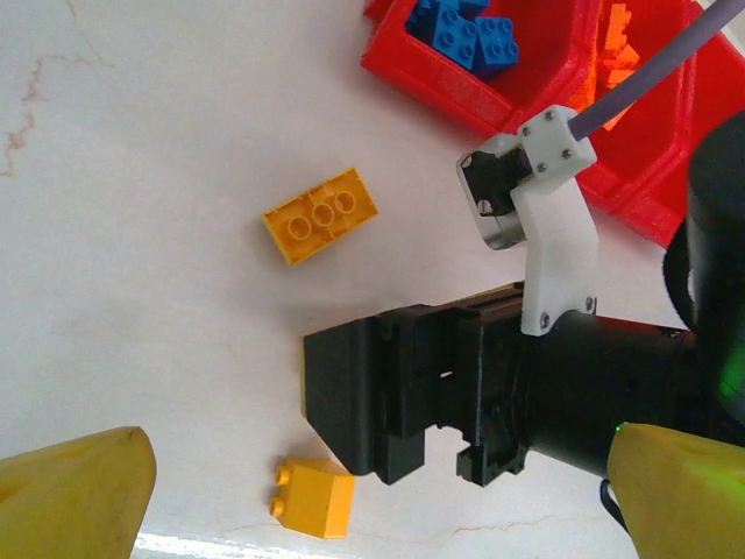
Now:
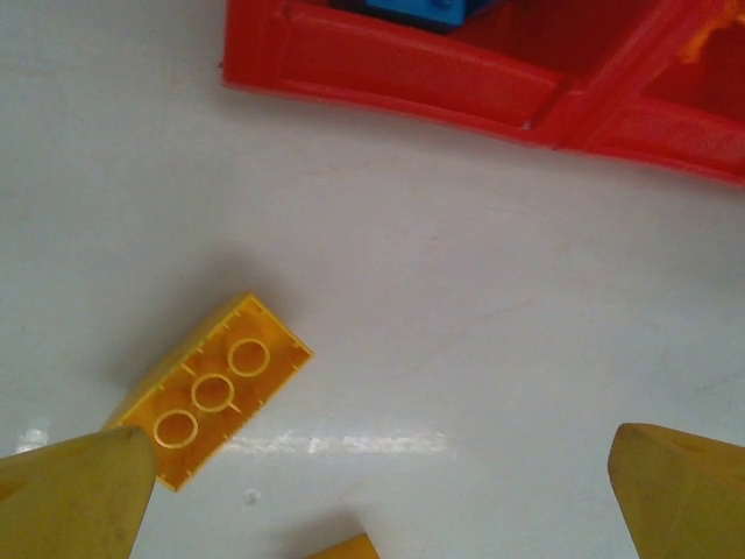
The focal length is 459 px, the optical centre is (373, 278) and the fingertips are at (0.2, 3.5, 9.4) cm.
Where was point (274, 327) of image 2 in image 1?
[361, 189]
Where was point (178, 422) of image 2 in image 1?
[302, 224]
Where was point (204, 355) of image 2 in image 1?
[322, 191]
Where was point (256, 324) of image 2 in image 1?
[352, 184]
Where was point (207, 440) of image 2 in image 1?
[314, 241]
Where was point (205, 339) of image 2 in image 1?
[327, 179]
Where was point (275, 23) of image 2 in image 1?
[399, 38]
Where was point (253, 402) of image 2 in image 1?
[342, 228]
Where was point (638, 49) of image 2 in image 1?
[553, 90]
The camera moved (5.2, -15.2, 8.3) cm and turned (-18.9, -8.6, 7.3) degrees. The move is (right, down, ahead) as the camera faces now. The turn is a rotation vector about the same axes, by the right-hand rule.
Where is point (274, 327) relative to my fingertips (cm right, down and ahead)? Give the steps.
Same point in image 1: (361, 189)
Lens distortion: small
With the camera's turn undone = (361, 189) rotated by (18.9, 8.6, -7.3) degrees = (410, 11)
Disparity in y = 11 - 327 = -316 px
Pixels from centre = 11 - 278 = -267 px
Depth = (focal length · move down - pixels from centre · move ahead) / disparity = (459 · (-15.2) - (-267) · 8.3) / (-316) = (-6976.8 - (-2216.1)) / (-316) = -4760.7 / (-316) = 15.1 cm
Right of the camera = (x - centre x) · depth / focal length = (274 - 373) · 15.1 / 459 = -3.3 cm
Down from the camera = (y - centre y) · depth / focal length = (327 - 278) · 15.1 / 459 = 1.6 cm
Offset = (right, down, depth) - fingertips = (-3.3, 1.6, 15.1) - (0.2, 3.5, 9.4) = (-3.5, -1.9, 5.7) cm
If I closed now, would that point be between the fingertips? no
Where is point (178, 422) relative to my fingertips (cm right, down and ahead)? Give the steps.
Same point in image 1: (302, 224)
Lens distortion: small
With the camera's turn undone = (302, 224) rotated by (18.9, 8.6, -7.3) degrees = (351, 66)
Disparity in y = 66 - 422 = -356 px
Pixels from centre = 66 - 278 = -212 px
Depth = (focal length · move down - pixels from centre · move ahead) / disparity = (459 · (-15.2) - (-212) · 8.3) / (-356) = (-6976.8 - (-1759.6)) / (-356) = -5217.2 / (-356) = 14.7 cm
Right of the camera = (x - centre x) · depth / focal length = (178 - 373) · 14.7 / 459 = -6.2 cm
Down from the camera = (y - centre y) · depth / focal length = (422 - 278) · 14.7 / 459 = 4.6 cm
Offset = (right, down, depth) - fingertips = (-6.2, 4.6, 14.7) - (0.2, 3.5, 9.4) = (-6.4, 1.1, 5.3) cm
If I closed now, would that point be between the fingertips? no
